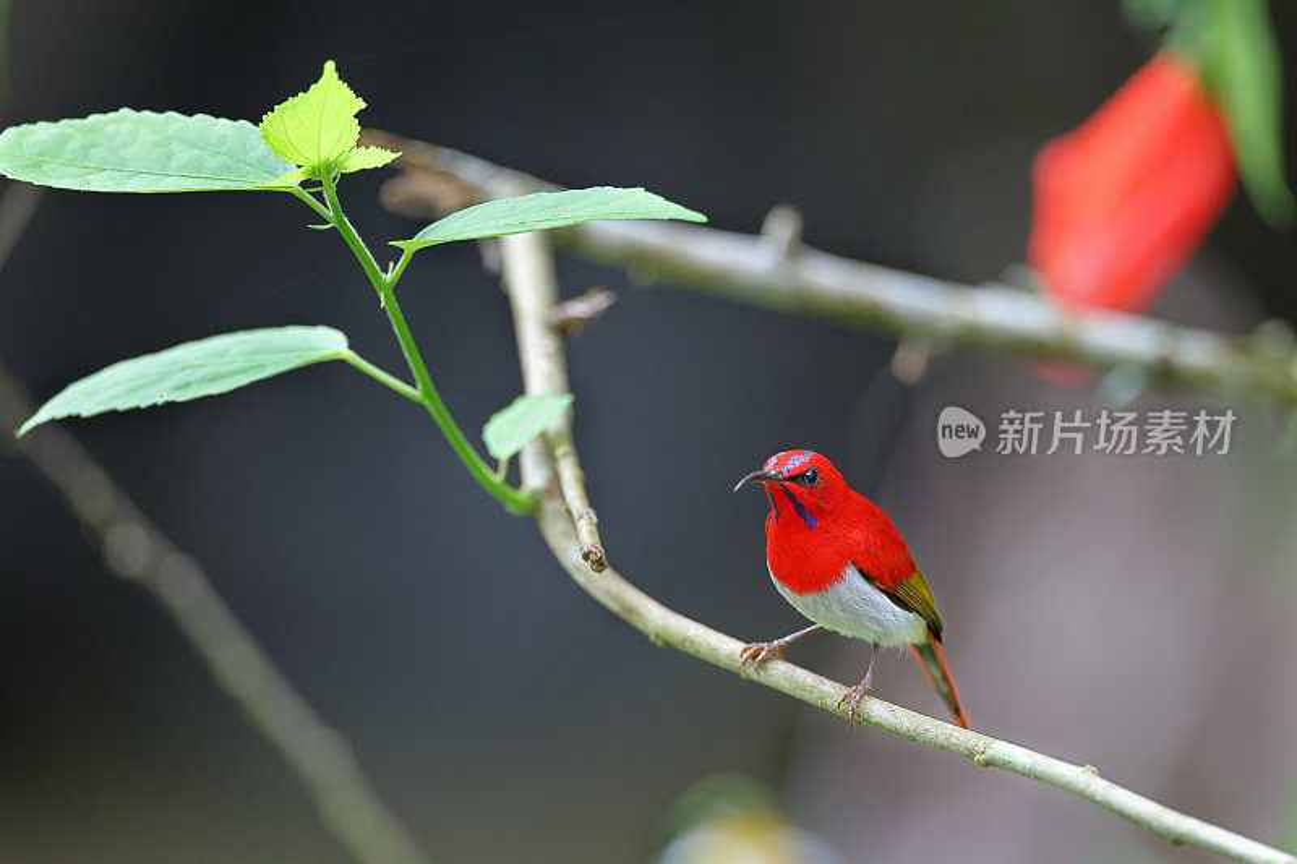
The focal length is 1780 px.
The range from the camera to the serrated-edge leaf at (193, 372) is 0.445 m.
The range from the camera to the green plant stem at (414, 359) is 0.439 m.
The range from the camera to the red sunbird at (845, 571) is 0.401 m.
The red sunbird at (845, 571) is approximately 0.045 m in width.
